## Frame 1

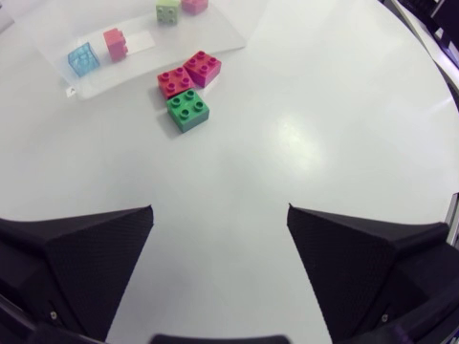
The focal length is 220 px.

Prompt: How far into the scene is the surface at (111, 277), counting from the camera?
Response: ~0.065 m

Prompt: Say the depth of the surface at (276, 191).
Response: ~0.212 m

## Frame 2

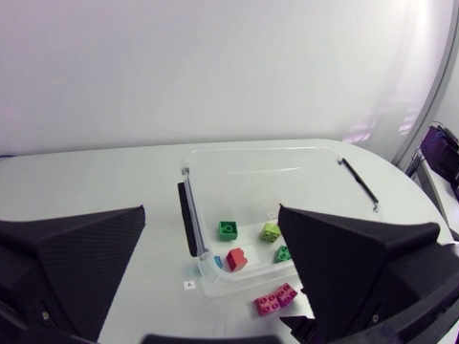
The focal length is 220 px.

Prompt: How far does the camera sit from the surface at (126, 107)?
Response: ~0.463 m

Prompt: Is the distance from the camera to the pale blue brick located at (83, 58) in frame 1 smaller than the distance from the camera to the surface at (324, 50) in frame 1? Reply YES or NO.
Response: YES

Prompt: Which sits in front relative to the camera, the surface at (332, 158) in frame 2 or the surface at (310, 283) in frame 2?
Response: the surface at (310, 283) in frame 2

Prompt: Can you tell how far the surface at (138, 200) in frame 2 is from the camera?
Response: ~0.421 m

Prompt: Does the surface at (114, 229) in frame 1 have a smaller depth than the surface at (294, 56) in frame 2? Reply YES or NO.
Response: YES

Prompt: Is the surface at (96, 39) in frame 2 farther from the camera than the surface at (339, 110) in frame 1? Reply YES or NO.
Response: YES

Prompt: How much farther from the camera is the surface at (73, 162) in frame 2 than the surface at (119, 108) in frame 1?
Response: 0.238 m

